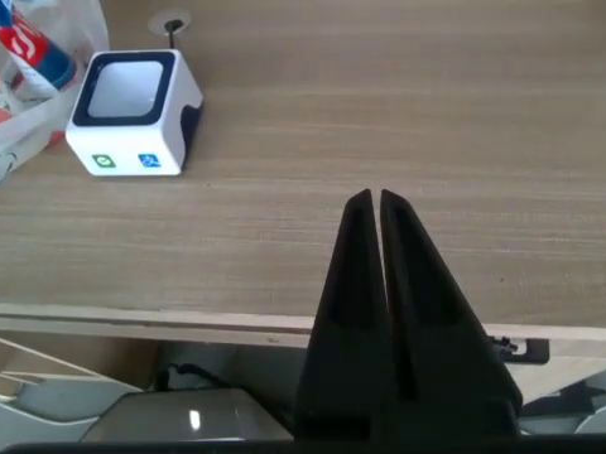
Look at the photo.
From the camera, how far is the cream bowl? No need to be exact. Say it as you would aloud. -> Not found.
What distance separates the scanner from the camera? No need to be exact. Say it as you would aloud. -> Forty-one centimetres.
